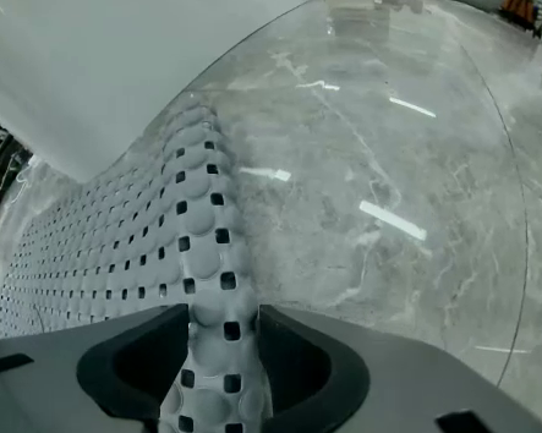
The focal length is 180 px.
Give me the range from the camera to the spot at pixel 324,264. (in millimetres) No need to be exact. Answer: 130 mm
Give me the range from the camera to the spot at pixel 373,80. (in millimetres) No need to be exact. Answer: 216 mm
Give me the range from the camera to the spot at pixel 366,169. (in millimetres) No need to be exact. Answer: 158 mm
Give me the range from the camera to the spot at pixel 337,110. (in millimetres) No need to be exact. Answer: 196 mm
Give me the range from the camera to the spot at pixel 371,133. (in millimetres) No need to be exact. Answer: 175 mm
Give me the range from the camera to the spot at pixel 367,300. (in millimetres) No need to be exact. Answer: 116 mm
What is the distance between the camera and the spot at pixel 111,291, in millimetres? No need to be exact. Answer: 116 mm
